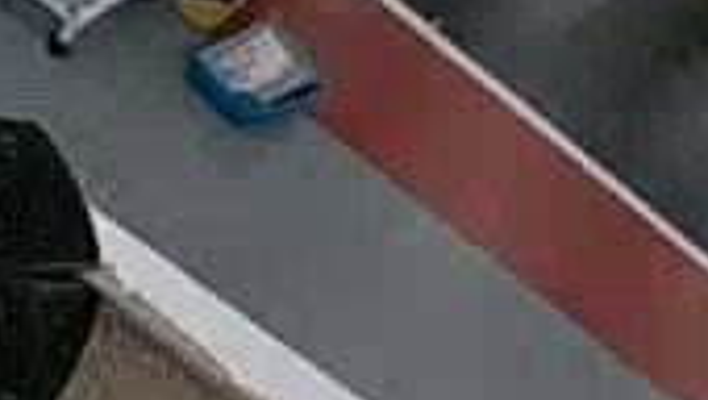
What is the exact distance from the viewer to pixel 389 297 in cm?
208.2

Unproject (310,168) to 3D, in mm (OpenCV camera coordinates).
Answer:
(-104, -73, 2243)

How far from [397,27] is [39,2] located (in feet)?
4.32

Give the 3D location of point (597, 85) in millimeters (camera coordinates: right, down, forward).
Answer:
(1030, -478, 3806)

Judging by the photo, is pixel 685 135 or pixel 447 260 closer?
pixel 447 260

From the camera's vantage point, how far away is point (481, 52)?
10.919ft

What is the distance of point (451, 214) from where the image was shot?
2475 millimetres

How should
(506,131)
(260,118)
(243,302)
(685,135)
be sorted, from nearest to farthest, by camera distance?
(243,302)
(260,118)
(506,131)
(685,135)

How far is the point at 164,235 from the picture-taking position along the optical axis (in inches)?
71.80

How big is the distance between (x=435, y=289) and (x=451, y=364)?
0.22m

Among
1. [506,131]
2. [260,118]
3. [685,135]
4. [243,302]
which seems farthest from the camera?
[685,135]

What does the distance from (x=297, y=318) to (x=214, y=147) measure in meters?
0.47

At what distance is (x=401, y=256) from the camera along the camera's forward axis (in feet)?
7.27

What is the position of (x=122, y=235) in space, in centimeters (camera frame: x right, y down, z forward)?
(-14.9, 2.4, 59.2)

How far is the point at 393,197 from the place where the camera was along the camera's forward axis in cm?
236.2

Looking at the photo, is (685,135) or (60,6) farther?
(685,135)

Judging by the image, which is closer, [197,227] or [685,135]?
[197,227]

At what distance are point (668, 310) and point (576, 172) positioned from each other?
576 millimetres

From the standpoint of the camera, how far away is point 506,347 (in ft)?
7.22

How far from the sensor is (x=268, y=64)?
216.7 centimetres

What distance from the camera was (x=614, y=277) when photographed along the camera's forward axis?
2.75 metres

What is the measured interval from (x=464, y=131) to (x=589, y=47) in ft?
4.77

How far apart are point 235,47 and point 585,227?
1.32 meters
